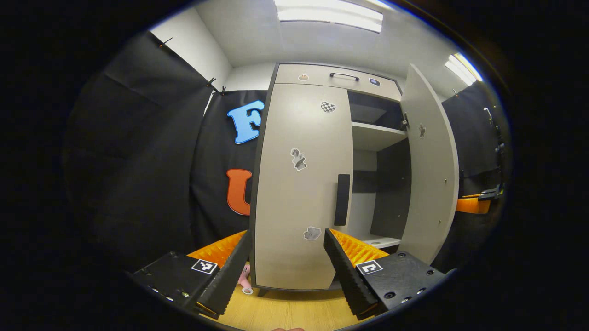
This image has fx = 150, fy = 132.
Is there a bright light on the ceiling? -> Yes, there is.
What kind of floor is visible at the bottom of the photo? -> Light wood-look floor
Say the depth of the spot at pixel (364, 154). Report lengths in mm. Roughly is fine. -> roughly 653 millimeters
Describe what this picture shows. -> A gripper with orange fingers is in front of a pale cabinet with its right door open and shelves inside, next to dark curtains with large coloured letters.
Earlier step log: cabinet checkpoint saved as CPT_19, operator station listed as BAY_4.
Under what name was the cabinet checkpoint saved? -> CPT_19
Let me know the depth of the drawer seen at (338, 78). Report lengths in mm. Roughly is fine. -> roughly 426 millimeters
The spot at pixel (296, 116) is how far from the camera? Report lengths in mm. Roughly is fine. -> roughly 392 millimeters
